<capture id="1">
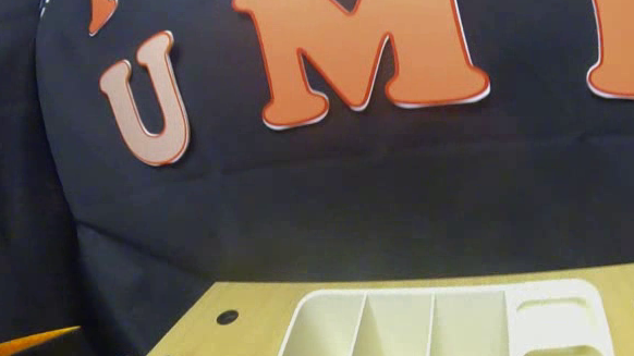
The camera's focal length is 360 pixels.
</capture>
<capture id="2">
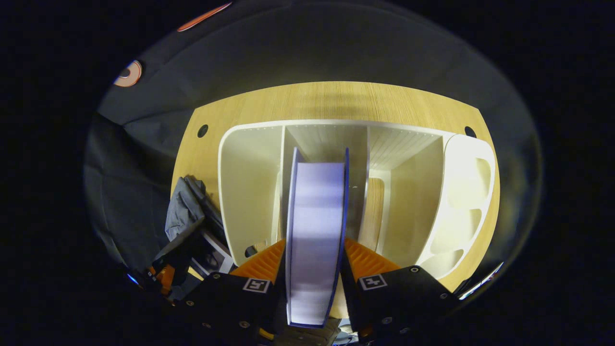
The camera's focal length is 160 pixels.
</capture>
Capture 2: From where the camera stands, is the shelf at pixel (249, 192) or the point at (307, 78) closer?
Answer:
shelf at pixel (249, 192)
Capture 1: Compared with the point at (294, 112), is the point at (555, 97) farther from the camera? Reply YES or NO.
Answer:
NO.
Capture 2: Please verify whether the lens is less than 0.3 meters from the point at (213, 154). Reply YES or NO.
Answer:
NO.
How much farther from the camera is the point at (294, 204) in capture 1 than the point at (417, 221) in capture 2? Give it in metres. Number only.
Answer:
0.486
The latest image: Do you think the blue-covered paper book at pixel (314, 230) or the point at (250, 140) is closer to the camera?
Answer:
blue-covered paper book at pixel (314, 230)
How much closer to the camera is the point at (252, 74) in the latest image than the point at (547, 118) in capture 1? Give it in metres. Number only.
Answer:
0.112
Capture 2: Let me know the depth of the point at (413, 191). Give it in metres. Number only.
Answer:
0.174
